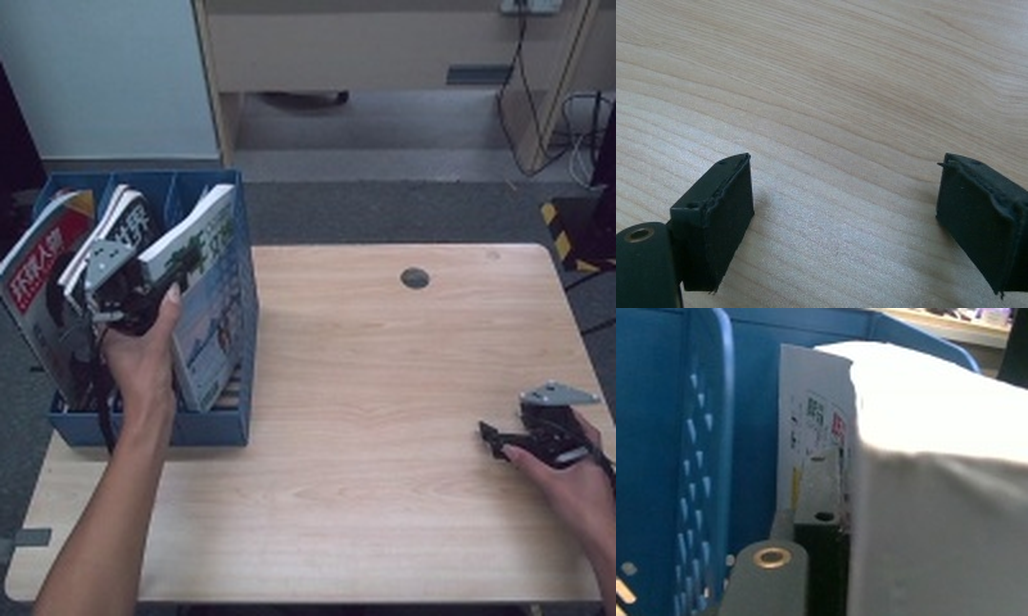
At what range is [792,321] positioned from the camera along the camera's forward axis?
0.199m

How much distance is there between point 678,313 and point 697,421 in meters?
0.051

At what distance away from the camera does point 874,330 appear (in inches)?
8.29

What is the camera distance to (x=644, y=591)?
0.775 ft

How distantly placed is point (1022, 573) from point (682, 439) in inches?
6.53

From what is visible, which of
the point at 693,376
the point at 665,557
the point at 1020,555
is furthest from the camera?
the point at 665,557

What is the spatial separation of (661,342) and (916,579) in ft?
0.536

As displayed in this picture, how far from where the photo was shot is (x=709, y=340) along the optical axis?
0.446 ft

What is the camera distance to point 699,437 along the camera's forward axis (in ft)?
0.507

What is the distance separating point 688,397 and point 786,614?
12.9 cm

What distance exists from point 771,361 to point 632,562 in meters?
0.119

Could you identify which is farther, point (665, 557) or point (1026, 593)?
point (665, 557)

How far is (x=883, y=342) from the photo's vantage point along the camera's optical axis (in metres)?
0.203

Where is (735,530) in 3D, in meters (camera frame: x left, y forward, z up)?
(0.044, 0.238, -0.035)

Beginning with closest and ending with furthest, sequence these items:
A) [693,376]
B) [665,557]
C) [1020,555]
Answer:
[1020,555]
[693,376]
[665,557]

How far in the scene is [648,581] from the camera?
23.4 centimetres

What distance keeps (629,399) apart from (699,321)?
5.7 cm

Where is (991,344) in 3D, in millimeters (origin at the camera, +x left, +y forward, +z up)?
(-622, 1661, 432)

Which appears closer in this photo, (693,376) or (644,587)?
(693,376)

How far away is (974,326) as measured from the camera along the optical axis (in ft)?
5.369

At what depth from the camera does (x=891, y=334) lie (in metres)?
0.199

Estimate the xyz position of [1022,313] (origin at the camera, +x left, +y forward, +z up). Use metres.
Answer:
(-0.608, 1.361, 0.452)
